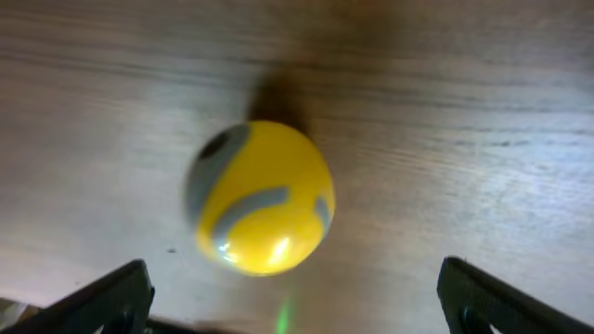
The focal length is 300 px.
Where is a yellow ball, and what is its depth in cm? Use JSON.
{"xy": [261, 193], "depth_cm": 9.6}
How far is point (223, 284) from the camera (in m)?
0.253
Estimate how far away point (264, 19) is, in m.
0.108
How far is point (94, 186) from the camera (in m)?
0.197
